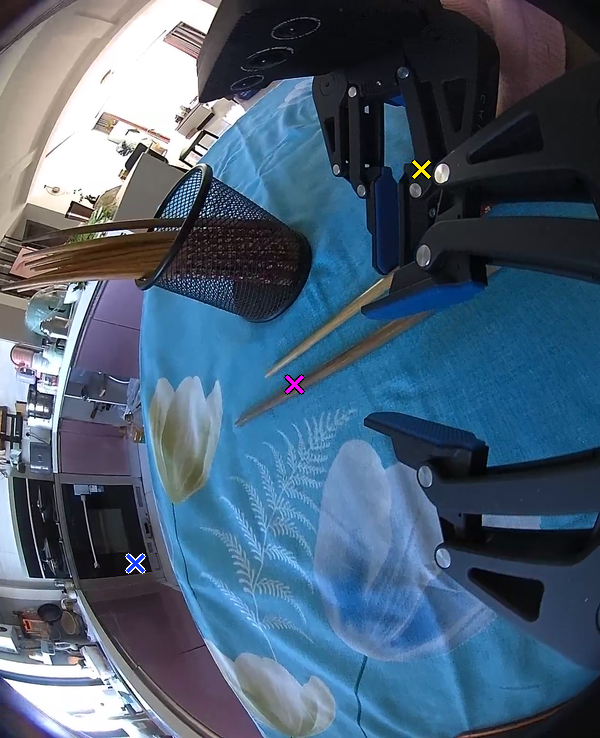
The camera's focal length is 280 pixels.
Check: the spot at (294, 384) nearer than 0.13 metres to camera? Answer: No.
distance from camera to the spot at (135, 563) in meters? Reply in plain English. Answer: Roughly 1.523 metres from the viewpoint.
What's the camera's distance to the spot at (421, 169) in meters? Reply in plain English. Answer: About 0.093 metres.
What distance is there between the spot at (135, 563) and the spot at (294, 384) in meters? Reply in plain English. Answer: Roughly 2.371 metres in a straight line.
